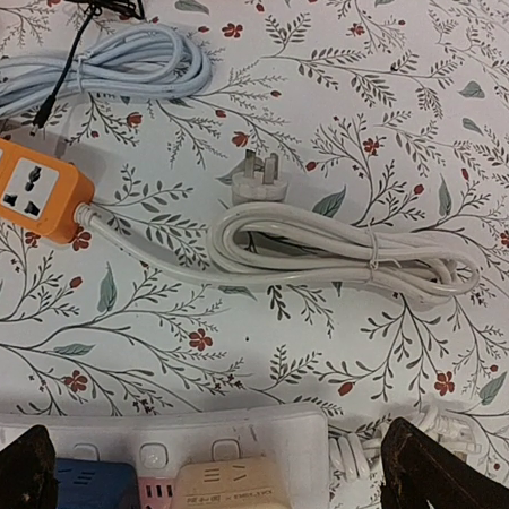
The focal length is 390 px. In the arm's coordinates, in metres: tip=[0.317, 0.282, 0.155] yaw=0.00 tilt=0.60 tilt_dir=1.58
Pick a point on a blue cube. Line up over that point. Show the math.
Blue cube: pixel (93, 484)
Where the gripper would land: (218, 372)
Error right in the image ~ -0.065 m
Error up in the image ~ -0.052 m
Image right, in the arm's axes = (cos(yaw), sin(yaw)) = (cos(0.00), sin(0.00)) = (1.000, 0.000)
Image up, in the arm's axes = (-sin(yaw), cos(yaw)) = (0.000, 1.000)
Move = error right * image right + error up * image up = -0.065 * (1.000, 0.000) + (-0.052) * (0.000, 1.000) = (-0.065, -0.052) m
Target = tip + move = (0.317, 0.282) + (-0.065, -0.052) = (0.252, 0.230) m
Length of the move = sqrt((-0.065)**2 + (-0.052)**2) = 0.083 m
Lined up to begin with (within 0.02 m)? 0.083 >= 0.02, so no
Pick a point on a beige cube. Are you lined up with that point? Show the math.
Beige cube: pixel (229, 492)
Where the gripper would land: (218, 372)
Error right in the image ~ 0.004 m
Error up in the image ~ -0.048 m
Image right, in the arm's axes = (cos(yaw), sin(yaw)) = (cos(0.00), sin(0.00)) = (1.000, 0.000)
Image up, in the arm's axes = (-sin(yaw), cos(yaw)) = (0.000, 1.000)
Move = error right * image right + error up * image up = 0.004 * (1.000, 0.000) + (-0.048) * (0.000, 1.000) = (0.004, -0.048) m
Target = tip + move = (0.317, 0.282) + (0.004, -0.048) = (0.321, 0.234) m
Length of the move = sqrt(0.004**2 + (-0.048)**2) = 0.048 m
Lined up (within 0.02 m)? 0.048 >= 0.02, so no
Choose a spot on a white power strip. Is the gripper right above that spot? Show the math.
White power strip: pixel (134, 436)
Where the gripper would land: (218, 372)
Error right in the image ~ -0.049 m
Error up in the image ~ -0.033 m
Image right, in the arm's axes = (cos(yaw), sin(yaw)) = (cos(0.00), sin(0.00)) = (1.000, 0.000)
Image up, in the arm's axes = (-sin(yaw), cos(yaw)) = (0.000, 1.000)
Move = error right * image right + error up * image up = -0.049 * (1.000, 0.000) + (-0.033) * (0.000, 1.000) = (-0.049, -0.033) m
Target = tip + move = (0.317, 0.282) + (-0.049, -0.033) = (0.268, 0.249) m
Length of the move = sqrt((-0.049)**2 + (-0.033)**2) = 0.059 m
Lined up (within 0.02 m)? 0.059 >= 0.02, so no
